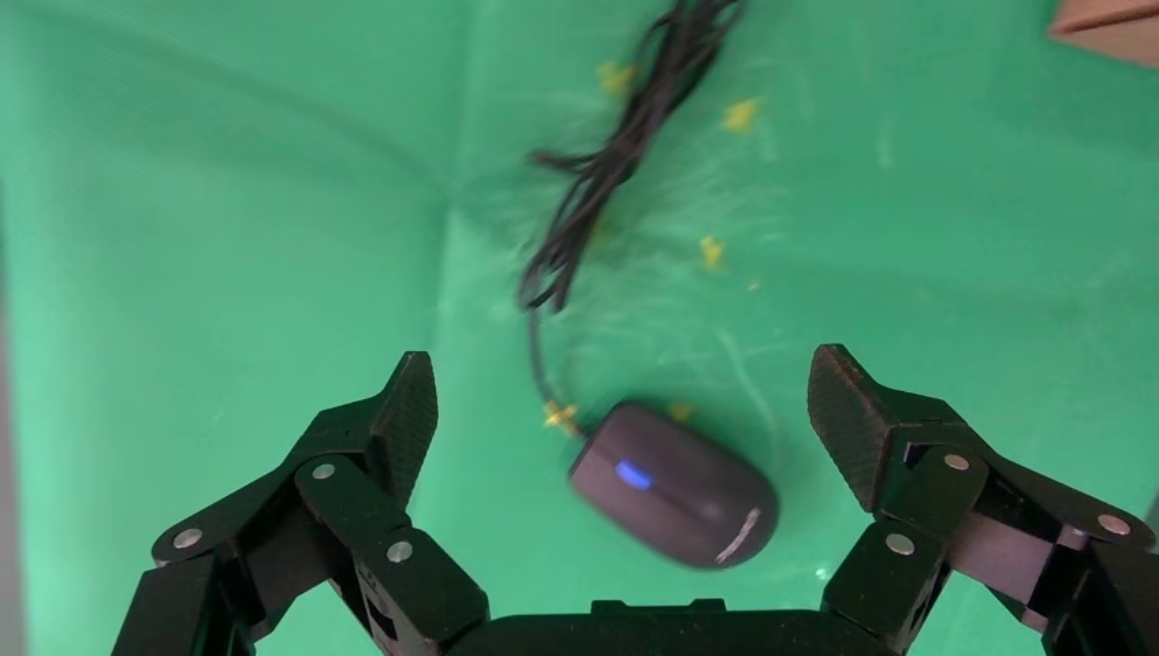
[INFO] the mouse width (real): 61 millimeters
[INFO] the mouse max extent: 106 millimeters
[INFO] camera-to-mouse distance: 290 millimeters
